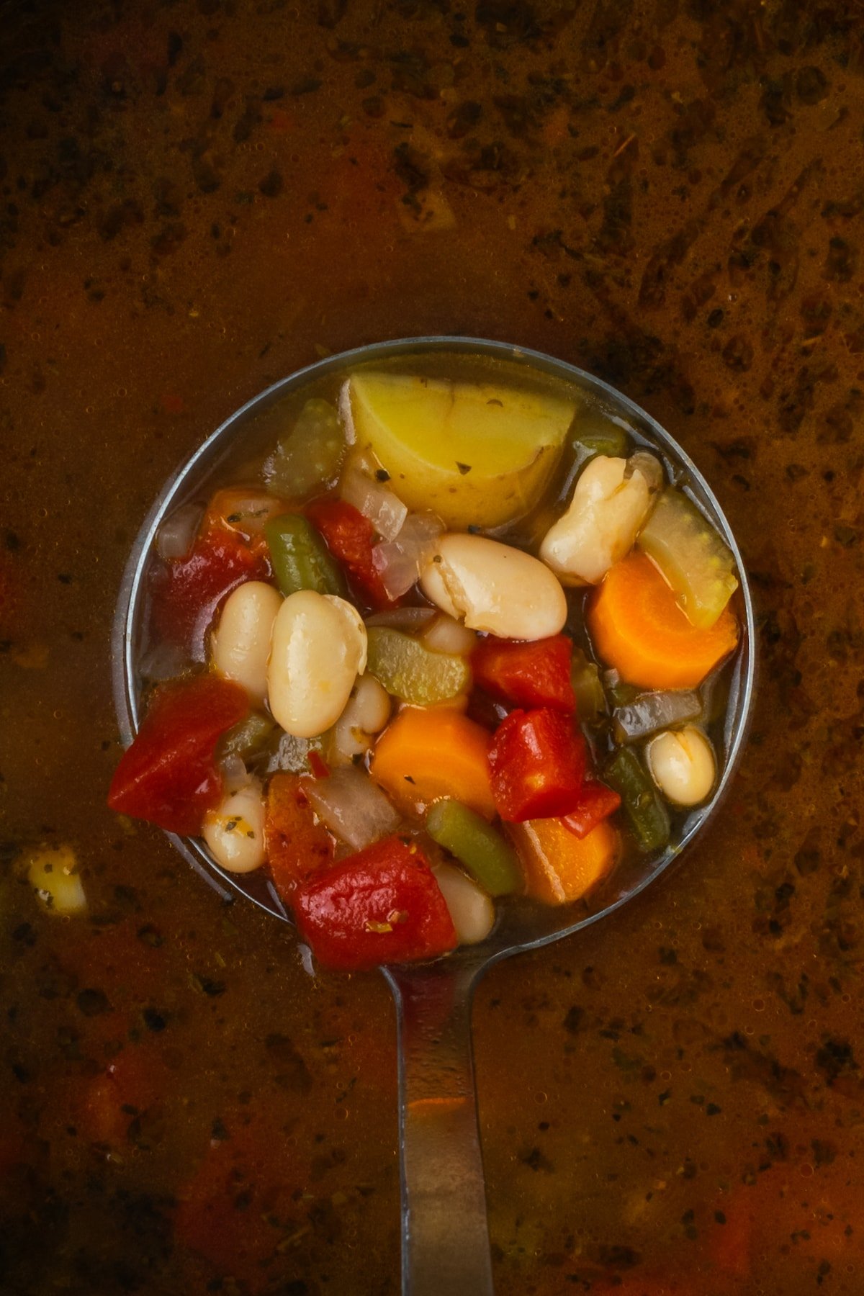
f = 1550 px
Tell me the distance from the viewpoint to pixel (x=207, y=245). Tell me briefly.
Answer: Roughly 21.3 cm.
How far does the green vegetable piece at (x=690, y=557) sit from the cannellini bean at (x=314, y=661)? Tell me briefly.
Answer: Approximately 5.0 cm.
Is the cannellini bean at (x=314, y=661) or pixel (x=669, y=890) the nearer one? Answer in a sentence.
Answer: The cannellini bean at (x=314, y=661) is closer.
